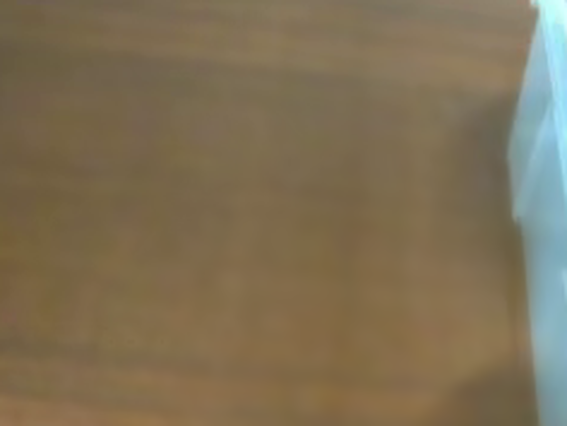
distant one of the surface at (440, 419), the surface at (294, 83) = surface at (294, 83)
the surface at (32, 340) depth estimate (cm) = 41.4
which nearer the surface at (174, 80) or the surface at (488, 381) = surface at (488, 381)
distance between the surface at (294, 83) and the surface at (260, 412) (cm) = 24.5
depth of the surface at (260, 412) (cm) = 38.9
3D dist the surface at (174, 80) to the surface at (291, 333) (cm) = 21.2
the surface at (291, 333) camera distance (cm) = 41.9
